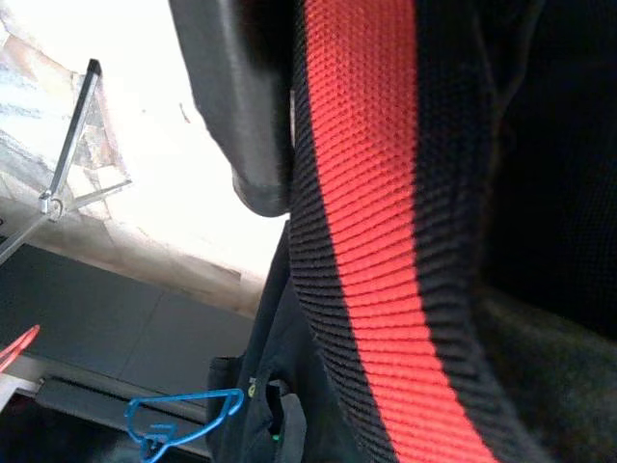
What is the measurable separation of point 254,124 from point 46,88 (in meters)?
1.25

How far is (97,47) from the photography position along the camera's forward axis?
906 millimetres

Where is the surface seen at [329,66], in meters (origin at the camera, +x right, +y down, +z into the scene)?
(0.003, -0.025, 0.055)

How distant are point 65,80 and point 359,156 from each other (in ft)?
3.95

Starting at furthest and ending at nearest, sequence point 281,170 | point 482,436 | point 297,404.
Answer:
point 297,404
point 281,170
point 482,436

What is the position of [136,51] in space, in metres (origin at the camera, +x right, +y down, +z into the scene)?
(-0.404, -0.434, 0.893)

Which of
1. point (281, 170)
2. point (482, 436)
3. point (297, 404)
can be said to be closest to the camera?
point (482, 436)

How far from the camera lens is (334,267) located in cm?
6.1

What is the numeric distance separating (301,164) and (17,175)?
1.65 meters

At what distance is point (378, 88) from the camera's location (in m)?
0.05

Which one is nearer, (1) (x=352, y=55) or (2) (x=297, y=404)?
(1) (x=352, y=55)

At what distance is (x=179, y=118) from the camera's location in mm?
1005

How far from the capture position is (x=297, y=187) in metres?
0.06

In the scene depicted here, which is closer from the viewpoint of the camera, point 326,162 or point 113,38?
point 326,162

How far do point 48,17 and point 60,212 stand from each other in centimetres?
45.1

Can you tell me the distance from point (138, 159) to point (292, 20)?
1.23 metres

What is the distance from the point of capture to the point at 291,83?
0.06m

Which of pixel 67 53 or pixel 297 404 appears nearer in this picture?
pixel 297 404

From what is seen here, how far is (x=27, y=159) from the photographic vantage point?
126.4cm

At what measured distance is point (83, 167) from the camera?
4.055ft

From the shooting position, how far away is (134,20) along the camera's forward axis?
0.84 metres

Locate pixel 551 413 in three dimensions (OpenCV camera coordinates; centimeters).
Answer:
(3.2, 2.3, 4.9)

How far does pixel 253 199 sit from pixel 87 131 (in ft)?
4.09
